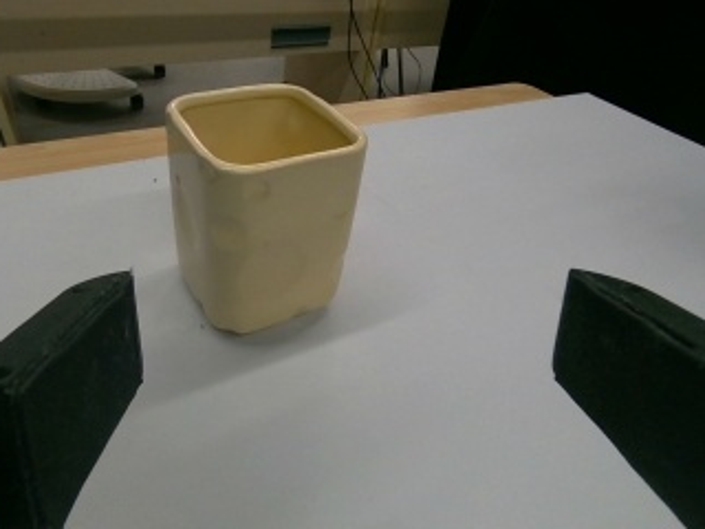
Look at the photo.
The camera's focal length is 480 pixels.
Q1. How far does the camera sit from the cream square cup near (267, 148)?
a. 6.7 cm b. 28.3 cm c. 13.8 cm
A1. b. 28.3 cm

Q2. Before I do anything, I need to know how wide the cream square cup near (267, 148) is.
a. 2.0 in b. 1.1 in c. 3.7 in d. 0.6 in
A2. c. 3.7 in

